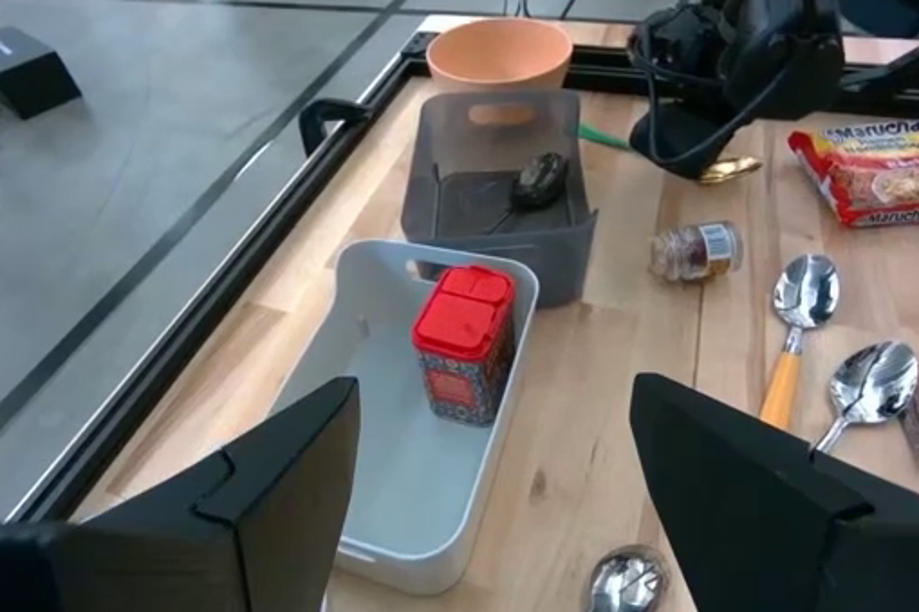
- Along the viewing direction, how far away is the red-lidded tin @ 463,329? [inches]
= 13.2
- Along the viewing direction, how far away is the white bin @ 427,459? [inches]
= 14.7
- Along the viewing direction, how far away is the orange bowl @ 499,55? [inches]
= 25.7
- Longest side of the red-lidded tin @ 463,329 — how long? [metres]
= 0.099
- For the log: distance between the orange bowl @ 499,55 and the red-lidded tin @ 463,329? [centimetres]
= 43.2
